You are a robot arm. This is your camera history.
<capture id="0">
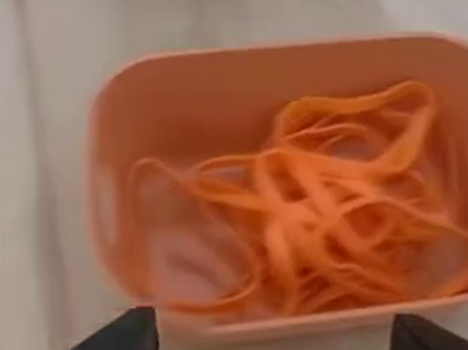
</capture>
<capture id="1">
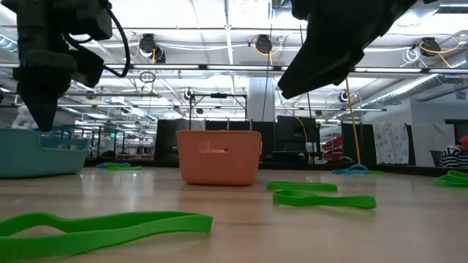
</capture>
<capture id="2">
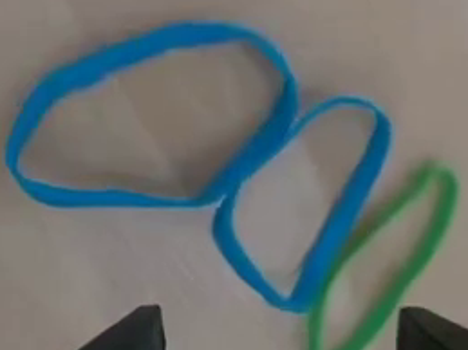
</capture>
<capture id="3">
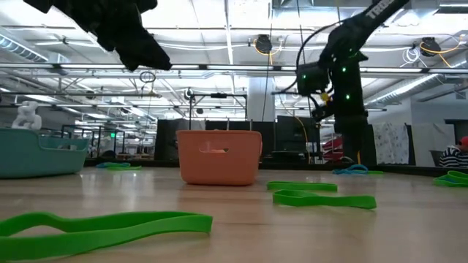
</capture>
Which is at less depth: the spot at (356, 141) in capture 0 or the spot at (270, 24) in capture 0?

The spot at (356, 141) in capture 0

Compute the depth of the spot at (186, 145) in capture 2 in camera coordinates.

Approximately 14.7 centimeters

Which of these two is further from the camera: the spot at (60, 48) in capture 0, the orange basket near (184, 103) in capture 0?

The spot at (60, 48) in capture 0

